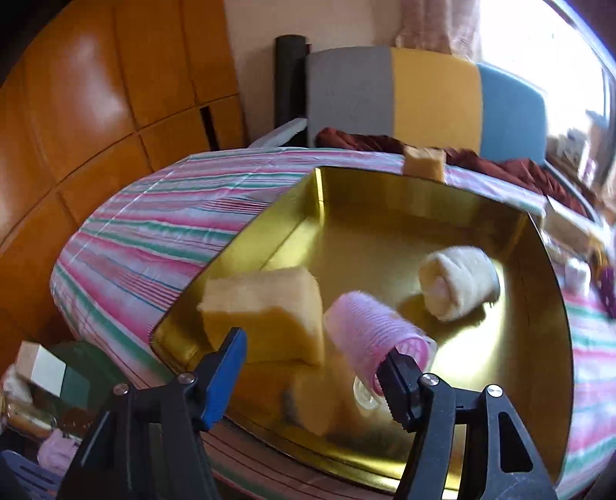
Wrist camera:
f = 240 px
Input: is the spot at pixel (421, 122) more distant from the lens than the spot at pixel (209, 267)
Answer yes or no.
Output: Yes
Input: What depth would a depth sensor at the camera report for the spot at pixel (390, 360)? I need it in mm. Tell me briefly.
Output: Maybe 88 mm.
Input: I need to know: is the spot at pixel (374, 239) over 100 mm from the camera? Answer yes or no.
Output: Yes
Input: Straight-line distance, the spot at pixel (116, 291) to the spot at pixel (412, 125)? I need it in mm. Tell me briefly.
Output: I'd say 1050 mm.
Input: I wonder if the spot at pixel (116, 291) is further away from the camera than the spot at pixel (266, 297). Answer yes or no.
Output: Yes
